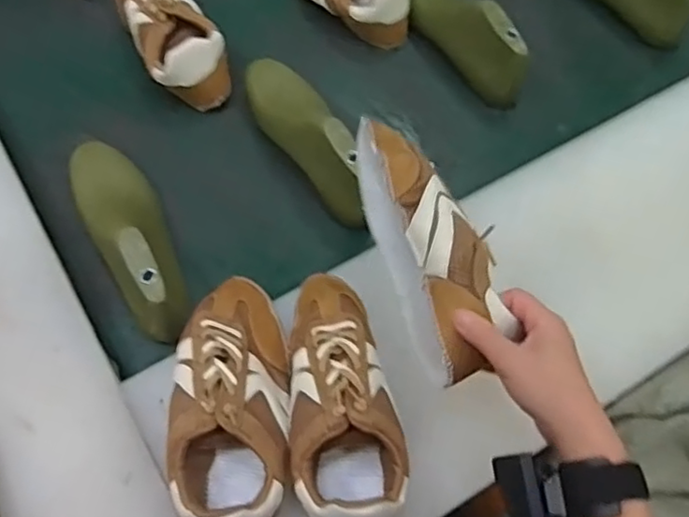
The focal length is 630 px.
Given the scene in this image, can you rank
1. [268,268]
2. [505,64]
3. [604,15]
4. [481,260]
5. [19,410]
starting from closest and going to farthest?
1. [481,260]
2. [19,410]
3. [268,268]
4. [505,64]
5. [604,15]

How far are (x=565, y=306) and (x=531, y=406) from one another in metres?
0.21

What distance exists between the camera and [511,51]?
74.9 cm

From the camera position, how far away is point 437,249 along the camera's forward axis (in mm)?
487

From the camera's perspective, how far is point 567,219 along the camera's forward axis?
622mm

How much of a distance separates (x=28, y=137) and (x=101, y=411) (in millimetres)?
362

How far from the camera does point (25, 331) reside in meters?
0.59

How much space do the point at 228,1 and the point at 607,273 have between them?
0.60 m

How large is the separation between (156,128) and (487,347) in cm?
50.1

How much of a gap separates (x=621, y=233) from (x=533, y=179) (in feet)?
0.33

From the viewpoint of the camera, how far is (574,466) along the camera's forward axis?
40.1cm

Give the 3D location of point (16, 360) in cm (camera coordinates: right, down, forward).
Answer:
(-30.7, 9.5, 57.0)

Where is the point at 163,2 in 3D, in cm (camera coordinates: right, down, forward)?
(-22.3, -31.5, 77.2)

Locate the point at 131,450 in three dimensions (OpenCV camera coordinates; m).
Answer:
(-0.188, 0.169, 0.541)

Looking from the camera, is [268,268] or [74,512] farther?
[268,268]

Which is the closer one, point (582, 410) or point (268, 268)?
point (582, 410)

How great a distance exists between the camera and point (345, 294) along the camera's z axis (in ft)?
1.88

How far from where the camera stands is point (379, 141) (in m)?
0.54

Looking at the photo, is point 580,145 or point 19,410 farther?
point 580,145

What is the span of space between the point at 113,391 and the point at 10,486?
0.11m

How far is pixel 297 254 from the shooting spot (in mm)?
678

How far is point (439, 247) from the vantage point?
48.7 centimetres

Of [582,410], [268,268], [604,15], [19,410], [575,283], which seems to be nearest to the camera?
[582,410]
